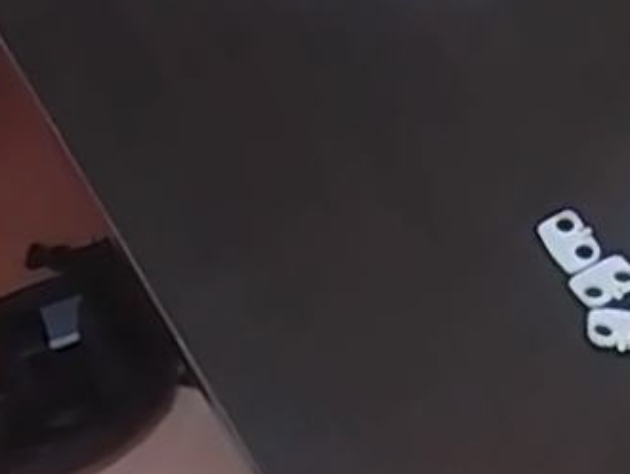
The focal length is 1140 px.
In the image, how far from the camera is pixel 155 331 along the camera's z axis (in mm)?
1115

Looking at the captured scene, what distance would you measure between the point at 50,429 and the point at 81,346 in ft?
0.285

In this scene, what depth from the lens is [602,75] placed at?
1.219ft

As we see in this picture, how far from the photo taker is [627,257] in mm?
324

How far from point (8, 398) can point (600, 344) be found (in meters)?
0.849

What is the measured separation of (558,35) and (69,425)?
0.793 metres

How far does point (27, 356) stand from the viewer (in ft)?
3.602

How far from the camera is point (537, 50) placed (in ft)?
1.240

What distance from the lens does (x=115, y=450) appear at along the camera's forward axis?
1070 mm

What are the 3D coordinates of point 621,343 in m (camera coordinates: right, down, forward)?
(0.084, 0.029, 0.312)

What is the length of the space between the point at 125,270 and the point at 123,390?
13.9cm

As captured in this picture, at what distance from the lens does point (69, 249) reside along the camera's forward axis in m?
1.197

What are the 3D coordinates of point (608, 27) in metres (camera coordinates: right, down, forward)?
(0.097, -0.069, 0.379)

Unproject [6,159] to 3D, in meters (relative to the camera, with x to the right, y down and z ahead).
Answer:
(-0.292, -0.073, 1.078)

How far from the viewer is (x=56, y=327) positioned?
1108 millimetres

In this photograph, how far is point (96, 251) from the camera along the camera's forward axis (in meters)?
1.211

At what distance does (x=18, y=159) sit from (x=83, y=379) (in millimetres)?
219
